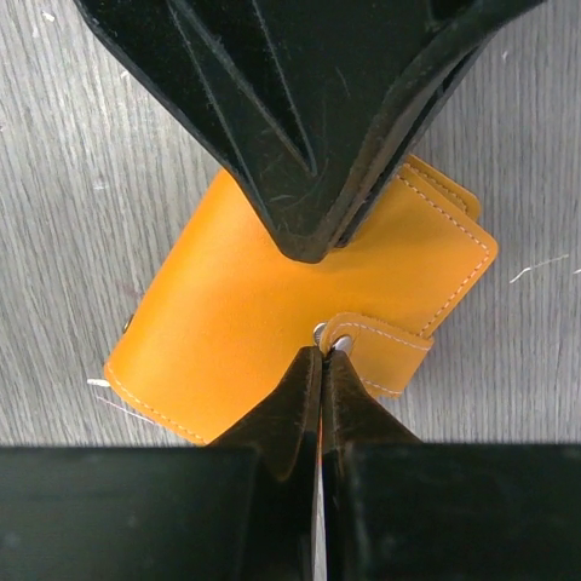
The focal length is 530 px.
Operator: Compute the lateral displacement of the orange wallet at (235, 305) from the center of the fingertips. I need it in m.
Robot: left by 0.024
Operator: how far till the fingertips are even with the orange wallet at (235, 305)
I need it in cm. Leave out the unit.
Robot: 1.1
